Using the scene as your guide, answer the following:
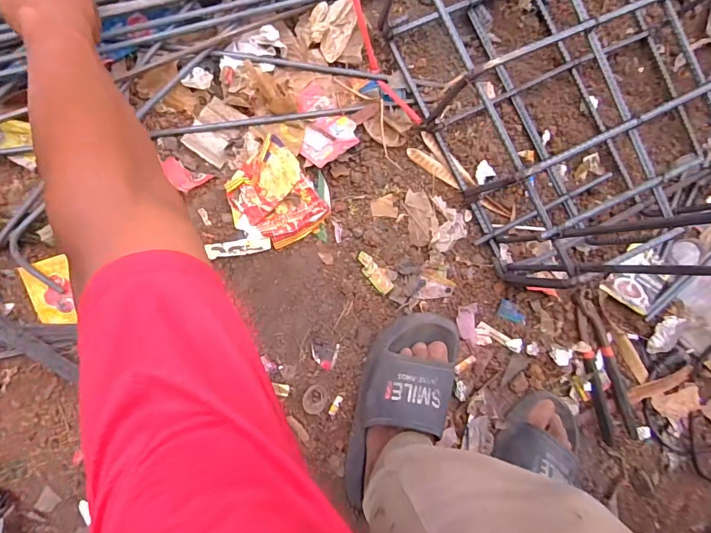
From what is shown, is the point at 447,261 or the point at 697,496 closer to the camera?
the point at 447,261

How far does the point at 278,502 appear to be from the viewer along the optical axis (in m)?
0.16

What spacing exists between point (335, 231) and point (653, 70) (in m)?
0.54

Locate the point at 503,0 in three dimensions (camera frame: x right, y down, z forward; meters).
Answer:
(0.212, -0.380, 0.614)

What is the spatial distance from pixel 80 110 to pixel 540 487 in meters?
0.34

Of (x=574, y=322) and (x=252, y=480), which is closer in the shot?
(x=252, y=480)

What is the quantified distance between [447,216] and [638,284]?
1.020 ft

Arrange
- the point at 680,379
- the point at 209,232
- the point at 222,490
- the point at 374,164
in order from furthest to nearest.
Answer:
1. the point at 680,379
2. the point at 374,164
3. the point at 209,232
4. the point at 222,490

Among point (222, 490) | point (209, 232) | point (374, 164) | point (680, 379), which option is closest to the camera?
point (222, 490)

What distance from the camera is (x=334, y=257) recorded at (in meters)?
0.57

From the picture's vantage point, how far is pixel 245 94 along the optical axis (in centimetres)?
55.4

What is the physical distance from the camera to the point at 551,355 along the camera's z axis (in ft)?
2.02

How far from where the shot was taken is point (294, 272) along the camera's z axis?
567 mm

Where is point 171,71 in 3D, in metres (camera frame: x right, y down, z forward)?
(-0.229, -0.242, 0.533)

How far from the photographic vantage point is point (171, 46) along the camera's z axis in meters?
0.53

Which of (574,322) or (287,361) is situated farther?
(574,322)

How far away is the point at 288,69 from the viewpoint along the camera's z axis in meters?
0.57

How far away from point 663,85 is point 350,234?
0.54m

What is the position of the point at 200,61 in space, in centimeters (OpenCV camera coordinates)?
(-19.4, -25.6, 53.6)

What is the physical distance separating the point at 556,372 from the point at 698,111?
1.448ft

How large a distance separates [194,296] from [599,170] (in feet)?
2.07

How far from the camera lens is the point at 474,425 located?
23.66 inches

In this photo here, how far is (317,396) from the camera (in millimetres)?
580
